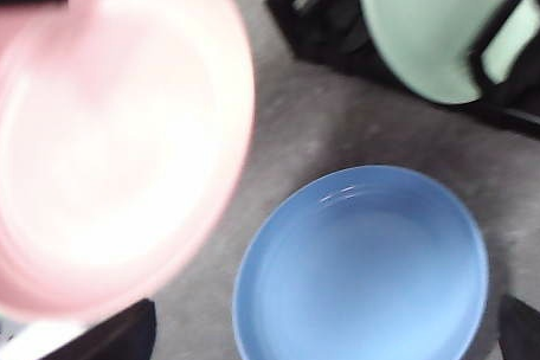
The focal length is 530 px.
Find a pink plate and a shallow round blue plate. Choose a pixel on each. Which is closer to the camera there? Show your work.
Pink plate: at (92, 128), depth ≈ 29.8 cm
Shallow round blue plate: at (359, 289), depth ≈ 41.3 cm
Depths: 29.8 < 41.3
Answer: pink plate
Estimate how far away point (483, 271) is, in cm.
36.9
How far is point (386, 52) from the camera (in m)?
0.392
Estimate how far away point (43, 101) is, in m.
0.307
